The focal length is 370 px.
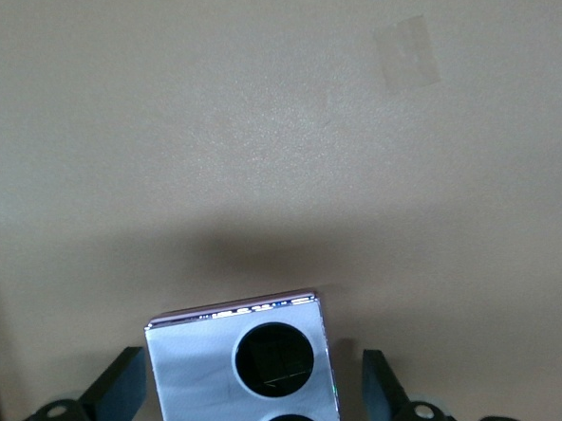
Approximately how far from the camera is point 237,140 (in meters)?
0.159

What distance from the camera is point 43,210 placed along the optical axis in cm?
15.9

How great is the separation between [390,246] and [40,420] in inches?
5.39

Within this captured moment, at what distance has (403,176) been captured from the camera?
0.525 feet

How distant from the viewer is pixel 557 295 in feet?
0.534

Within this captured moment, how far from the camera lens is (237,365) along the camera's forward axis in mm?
147

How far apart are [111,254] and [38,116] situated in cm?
6.7

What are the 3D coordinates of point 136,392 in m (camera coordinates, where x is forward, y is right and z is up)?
(0.139, -0.056, -0.070)

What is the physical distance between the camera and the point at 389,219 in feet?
0.527

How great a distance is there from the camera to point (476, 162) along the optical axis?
0.160 meters

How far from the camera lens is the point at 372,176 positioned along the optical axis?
0.160 metres

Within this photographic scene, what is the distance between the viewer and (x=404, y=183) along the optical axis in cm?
16.0

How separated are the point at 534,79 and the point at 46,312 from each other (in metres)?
0.237

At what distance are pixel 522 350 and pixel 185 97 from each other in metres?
0.187

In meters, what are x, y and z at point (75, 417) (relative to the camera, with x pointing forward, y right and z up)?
(0.099, -0.057, -0.058)

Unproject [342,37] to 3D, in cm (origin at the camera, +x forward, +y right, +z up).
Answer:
(15.7, 2.6, 7.3)

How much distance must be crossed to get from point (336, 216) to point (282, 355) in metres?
0.062

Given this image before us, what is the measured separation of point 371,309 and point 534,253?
7.6cm
